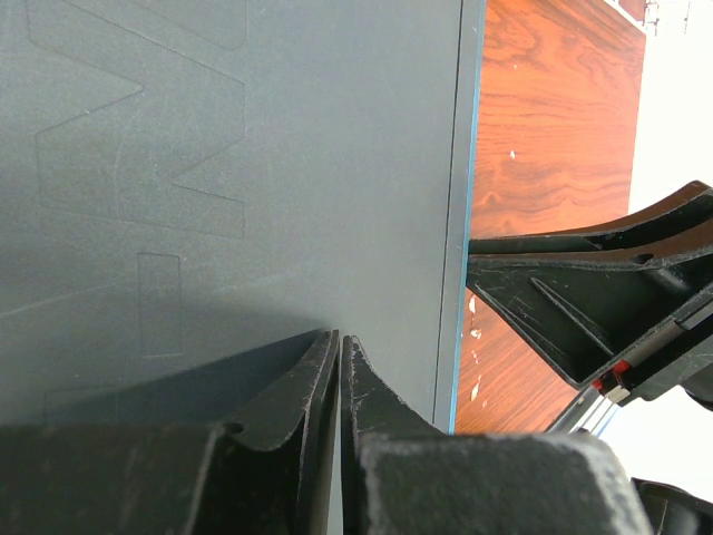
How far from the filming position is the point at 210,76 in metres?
0.107

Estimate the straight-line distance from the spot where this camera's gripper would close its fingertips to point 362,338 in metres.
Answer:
0.017

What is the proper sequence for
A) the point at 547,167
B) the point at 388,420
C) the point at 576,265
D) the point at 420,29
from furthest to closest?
the point at 547,167 > the point at 576,265 > the point at 420,29 > the point at 388,420

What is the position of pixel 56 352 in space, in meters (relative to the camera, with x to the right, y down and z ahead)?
(-0.065, 0.017, 0.091)

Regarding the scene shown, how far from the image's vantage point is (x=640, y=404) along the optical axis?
27.14 inches

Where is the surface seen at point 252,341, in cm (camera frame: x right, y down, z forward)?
(-3.3, 2.1, 12.8)

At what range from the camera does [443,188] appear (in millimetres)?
189

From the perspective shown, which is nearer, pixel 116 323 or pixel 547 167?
pixel 116 323

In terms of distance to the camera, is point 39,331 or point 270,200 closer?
point 39,331

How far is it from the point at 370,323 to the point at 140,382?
3.28 inches

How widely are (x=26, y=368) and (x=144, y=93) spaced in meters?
0.064

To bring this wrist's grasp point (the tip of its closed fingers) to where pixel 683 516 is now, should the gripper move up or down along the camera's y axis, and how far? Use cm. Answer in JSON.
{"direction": "down", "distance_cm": 19.5}

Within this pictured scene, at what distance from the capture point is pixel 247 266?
0.123 meters

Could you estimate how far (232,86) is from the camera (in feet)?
0.368

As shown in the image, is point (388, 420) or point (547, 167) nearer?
point (388, 420)

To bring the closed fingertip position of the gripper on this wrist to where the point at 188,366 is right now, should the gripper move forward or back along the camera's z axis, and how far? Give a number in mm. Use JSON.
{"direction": "back", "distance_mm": 35}

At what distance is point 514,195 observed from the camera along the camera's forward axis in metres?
0.329

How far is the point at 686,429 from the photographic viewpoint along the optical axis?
2.131 ft

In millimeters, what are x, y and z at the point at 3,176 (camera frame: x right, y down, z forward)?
(-68, -18, 81)

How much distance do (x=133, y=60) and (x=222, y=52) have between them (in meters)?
0.023

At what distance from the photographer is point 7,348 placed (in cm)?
8.5

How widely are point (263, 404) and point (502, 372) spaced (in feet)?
1.015

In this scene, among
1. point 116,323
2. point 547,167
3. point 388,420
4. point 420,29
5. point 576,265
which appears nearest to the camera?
point 388,420

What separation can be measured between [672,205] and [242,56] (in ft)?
0.646

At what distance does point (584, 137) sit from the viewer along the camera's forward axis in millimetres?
419

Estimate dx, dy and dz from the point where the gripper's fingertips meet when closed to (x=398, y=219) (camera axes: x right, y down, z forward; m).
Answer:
(0.022, -0.045, 0.021)

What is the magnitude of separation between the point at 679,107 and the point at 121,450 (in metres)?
0.726
